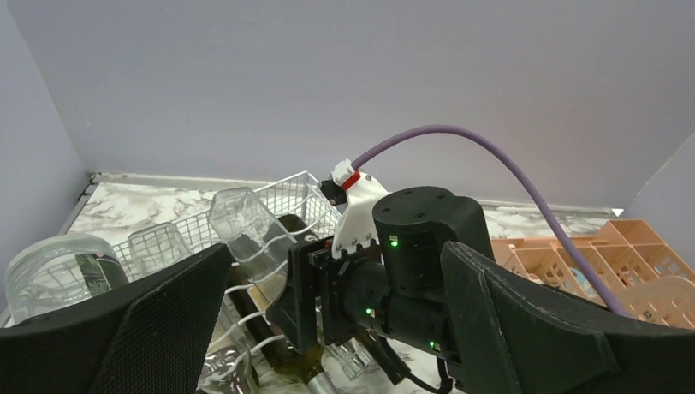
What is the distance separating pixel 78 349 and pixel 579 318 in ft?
0.31

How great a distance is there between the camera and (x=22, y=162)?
1.844 feet

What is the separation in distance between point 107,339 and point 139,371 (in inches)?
0.64

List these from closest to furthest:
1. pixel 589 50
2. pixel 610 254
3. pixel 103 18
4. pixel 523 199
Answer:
pixel 103 18, pixel 589 50, pixel 610 254, pixel 523 199

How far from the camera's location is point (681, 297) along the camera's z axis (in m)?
0.34

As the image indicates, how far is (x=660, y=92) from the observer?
664mm

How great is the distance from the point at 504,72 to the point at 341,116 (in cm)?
28.9

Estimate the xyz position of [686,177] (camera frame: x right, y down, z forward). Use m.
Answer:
(0.700, -0.040, 0.747)

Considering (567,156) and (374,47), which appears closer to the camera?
(374,47)

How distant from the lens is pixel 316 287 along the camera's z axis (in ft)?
1.08

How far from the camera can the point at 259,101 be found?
2.109 feet

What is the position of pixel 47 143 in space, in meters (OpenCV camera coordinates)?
(-0.495, -0.088, 0.615)

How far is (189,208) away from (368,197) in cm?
47.1

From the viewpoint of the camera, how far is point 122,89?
0.62m

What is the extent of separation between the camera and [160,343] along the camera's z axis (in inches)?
3.72

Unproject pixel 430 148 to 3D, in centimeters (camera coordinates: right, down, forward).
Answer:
(16.2, -9.4, 72.5)

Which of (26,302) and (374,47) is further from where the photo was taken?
(374,47)

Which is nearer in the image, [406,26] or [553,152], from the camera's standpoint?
[406,26]

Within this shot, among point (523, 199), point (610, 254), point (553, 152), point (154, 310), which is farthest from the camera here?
point (523, 199)

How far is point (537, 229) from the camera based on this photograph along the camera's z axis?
776mm

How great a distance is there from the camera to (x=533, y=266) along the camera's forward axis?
63.2 cm

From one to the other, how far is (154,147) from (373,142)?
0.41 meters

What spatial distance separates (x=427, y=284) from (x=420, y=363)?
338mm
